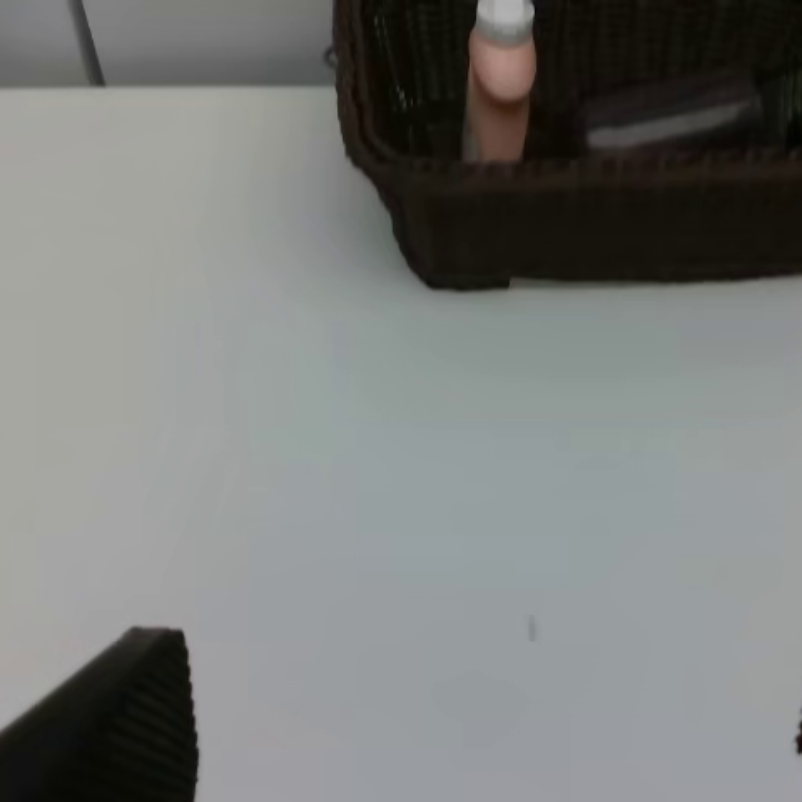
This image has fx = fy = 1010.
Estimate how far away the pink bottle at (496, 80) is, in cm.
49.7
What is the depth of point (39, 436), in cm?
47.2
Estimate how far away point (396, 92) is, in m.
0.59
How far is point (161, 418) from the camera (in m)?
0.48
